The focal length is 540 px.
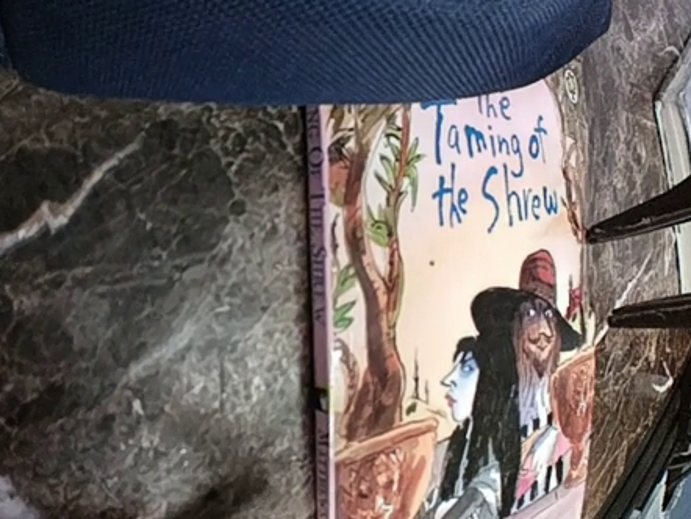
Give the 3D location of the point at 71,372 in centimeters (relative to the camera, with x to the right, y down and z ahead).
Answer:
(-4.7, 1.9, 8.2)

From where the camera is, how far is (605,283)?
224 millimetres

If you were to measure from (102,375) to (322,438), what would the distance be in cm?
5.2

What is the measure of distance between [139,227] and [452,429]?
0.326 feet

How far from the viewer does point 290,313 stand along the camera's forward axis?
0.11 metres

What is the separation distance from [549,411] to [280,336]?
4.57 inches

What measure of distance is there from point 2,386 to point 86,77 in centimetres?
5.2

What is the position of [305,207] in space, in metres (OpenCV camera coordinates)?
(-0.008, -0.011, 0.114)

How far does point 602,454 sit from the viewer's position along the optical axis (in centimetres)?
24.6

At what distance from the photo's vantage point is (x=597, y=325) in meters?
0.22

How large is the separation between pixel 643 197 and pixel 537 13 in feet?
0.75

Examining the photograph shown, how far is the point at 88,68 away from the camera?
62 millimetres

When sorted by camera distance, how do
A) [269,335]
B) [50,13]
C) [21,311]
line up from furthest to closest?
1. [269,335]
2. [21,311]
3. [50,13]

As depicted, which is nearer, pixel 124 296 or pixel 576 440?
pixel 124 296

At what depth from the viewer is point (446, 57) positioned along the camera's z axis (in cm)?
7.0

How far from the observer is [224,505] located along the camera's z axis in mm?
104

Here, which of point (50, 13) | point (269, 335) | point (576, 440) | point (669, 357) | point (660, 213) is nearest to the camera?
point (50, 13)

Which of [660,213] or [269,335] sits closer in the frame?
[269,335]

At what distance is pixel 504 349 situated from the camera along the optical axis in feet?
0.51

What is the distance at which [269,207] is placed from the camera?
10.8cm

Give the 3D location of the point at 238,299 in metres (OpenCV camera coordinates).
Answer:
(-0.021, 0.008, 0.104)

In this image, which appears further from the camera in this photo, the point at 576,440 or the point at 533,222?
the point at 576,440

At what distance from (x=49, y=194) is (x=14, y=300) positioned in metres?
0.02
